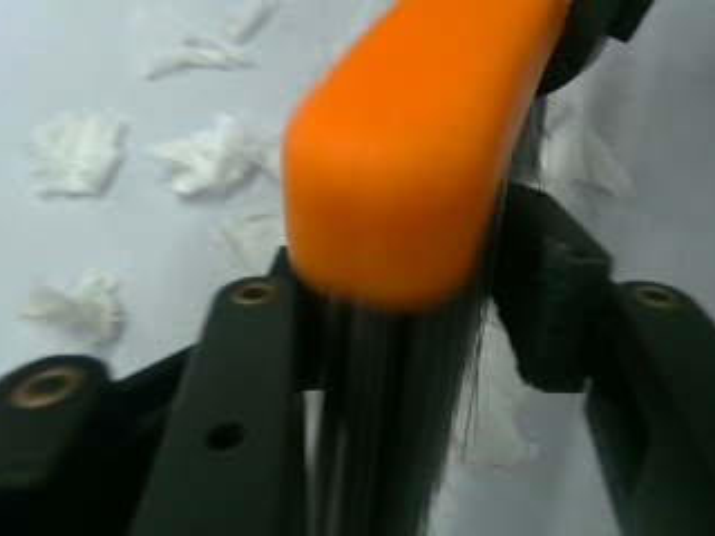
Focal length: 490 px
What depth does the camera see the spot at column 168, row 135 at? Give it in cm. Its depth is about 25.7 cm.
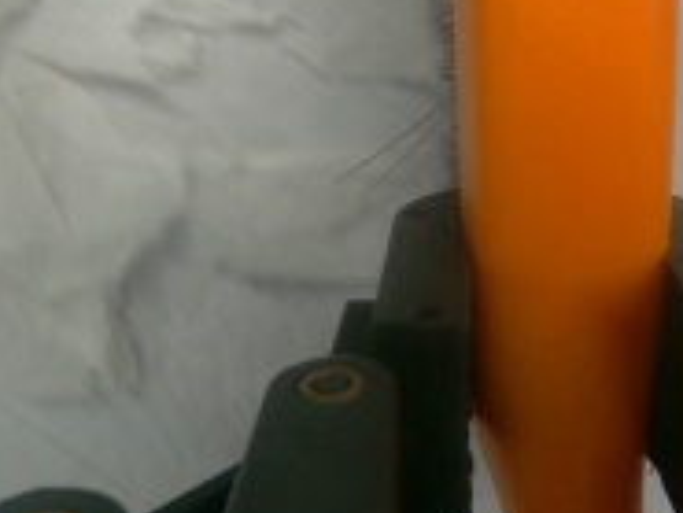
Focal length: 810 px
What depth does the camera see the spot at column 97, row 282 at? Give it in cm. Its depth is about 16.4 cm.
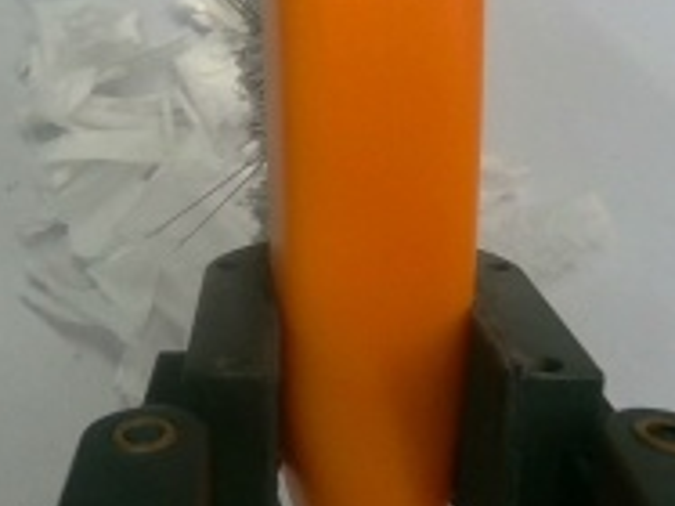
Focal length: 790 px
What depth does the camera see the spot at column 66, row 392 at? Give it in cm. Its depth is about 20.4 cm.
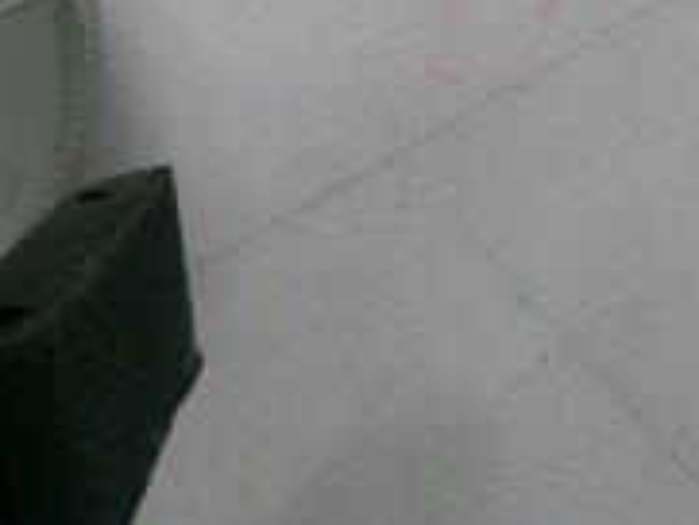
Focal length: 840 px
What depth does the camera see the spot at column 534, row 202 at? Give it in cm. Its depth is about 16.7 cm.
